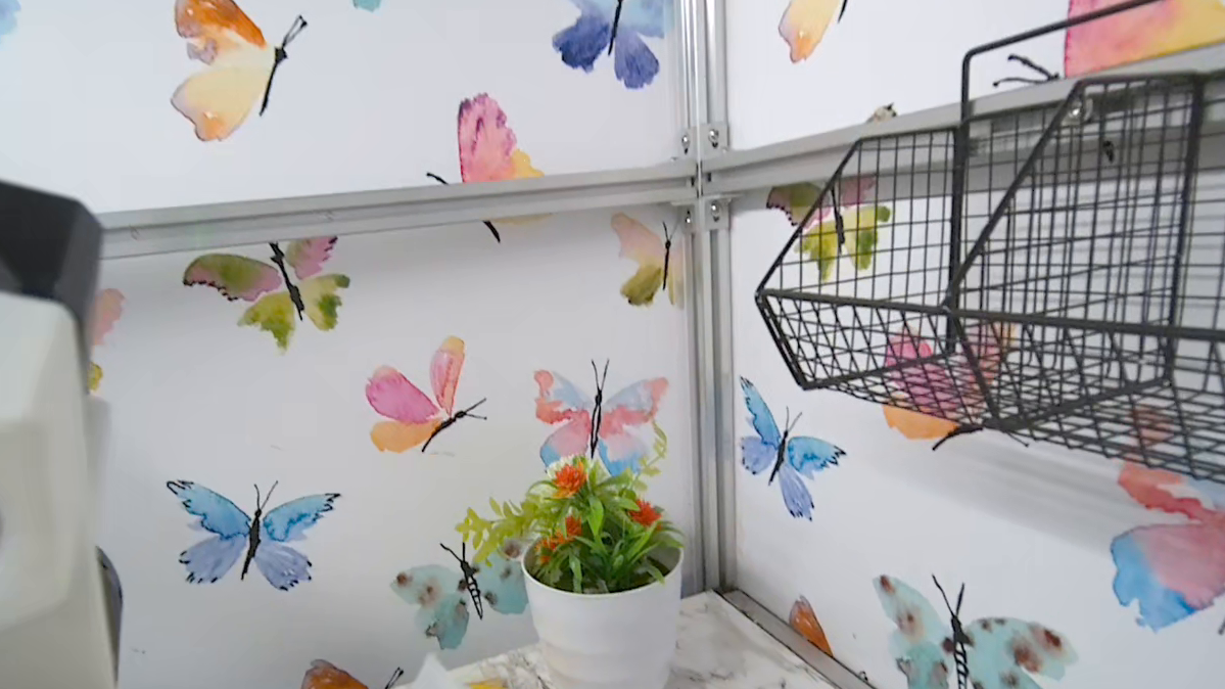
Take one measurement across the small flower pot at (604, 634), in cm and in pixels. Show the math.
Real size: about 10.3 cm
Opposite edges: (541, 649), (675, 634)
Size in the image = sqrt((675 - 541)^2 + (649 - 634)^2) = 135 px
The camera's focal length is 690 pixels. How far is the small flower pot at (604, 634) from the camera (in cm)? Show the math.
Depth = focal length * real size / size in the image = 690 * 10.3 / 135 = 52.6 cm
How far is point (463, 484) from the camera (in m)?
0.665
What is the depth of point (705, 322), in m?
0.681
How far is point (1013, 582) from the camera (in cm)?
44.9
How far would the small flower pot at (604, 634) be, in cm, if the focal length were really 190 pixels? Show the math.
Depth = focal length * real size / size in the image = 190 * 10.3 / 135 = 14.5 cm
